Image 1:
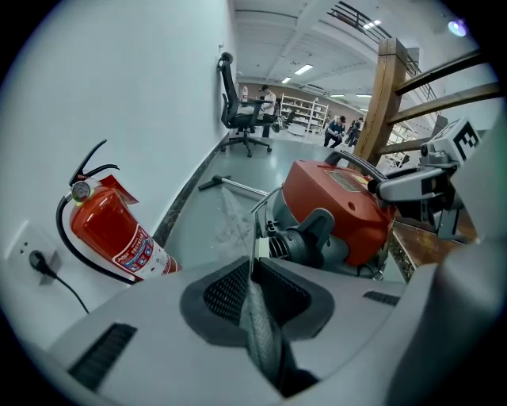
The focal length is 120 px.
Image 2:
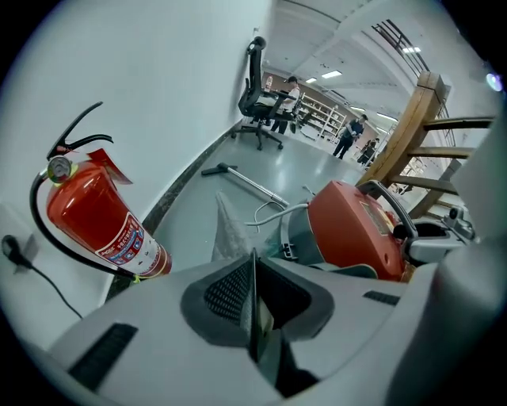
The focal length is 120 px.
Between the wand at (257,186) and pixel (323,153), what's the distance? About 2.508 m
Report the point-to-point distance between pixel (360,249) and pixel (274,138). About 1.651 m
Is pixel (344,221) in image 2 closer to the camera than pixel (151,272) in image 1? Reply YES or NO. YES
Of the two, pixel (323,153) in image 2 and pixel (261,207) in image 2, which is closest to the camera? Pixel (261,207) in image 2
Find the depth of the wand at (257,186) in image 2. About 0.715 m
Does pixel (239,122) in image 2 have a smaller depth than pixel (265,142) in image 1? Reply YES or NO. YES
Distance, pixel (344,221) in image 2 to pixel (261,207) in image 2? About 0.558 m
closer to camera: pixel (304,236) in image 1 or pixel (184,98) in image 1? Pixel (304,236) in image 1
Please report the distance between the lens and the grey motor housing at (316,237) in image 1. About 0.123 m
